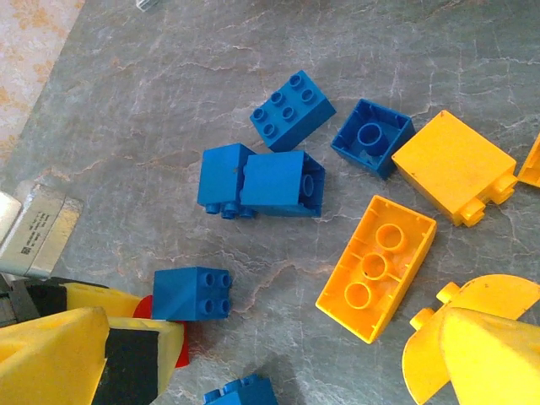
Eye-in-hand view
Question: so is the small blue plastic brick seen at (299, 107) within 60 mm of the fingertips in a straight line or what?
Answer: No

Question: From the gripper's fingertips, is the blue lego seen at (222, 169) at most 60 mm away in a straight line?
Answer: No

